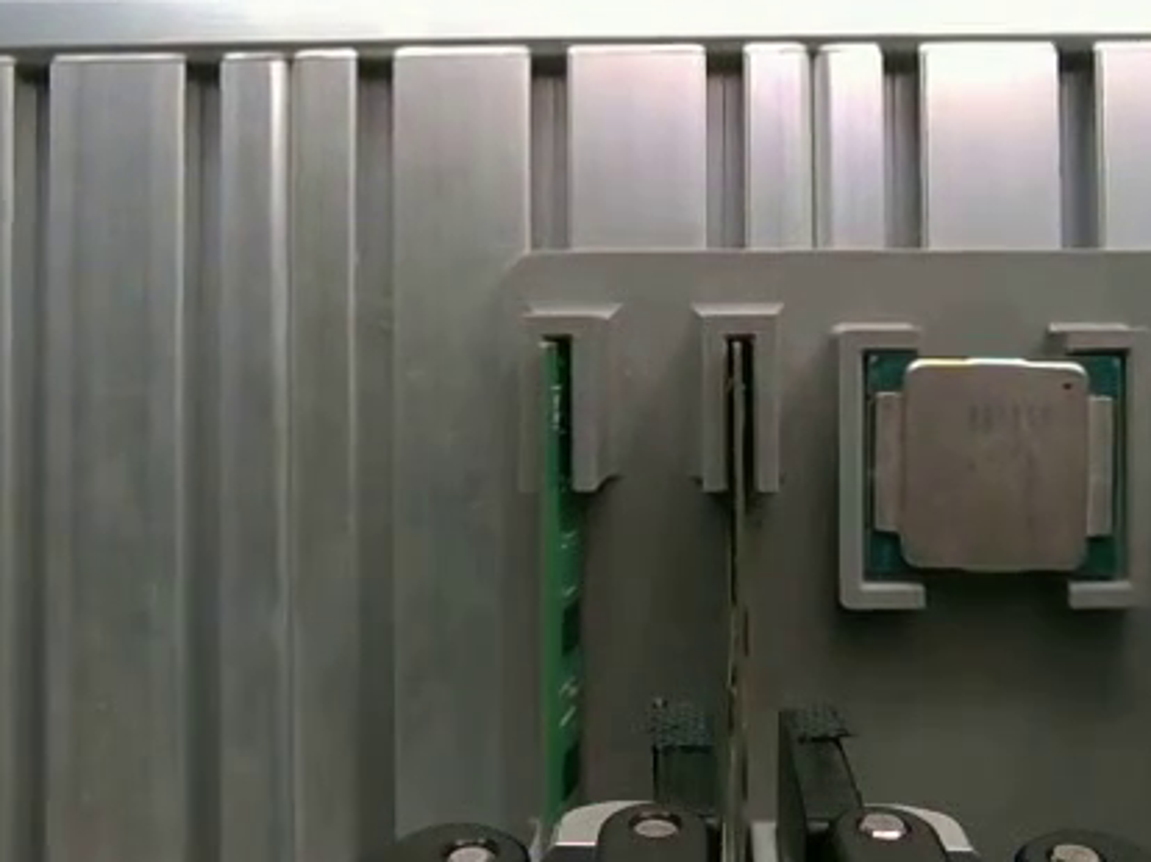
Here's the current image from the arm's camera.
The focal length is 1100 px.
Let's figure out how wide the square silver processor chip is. 3.9 centimetres
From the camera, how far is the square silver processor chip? 22.3 centimetres
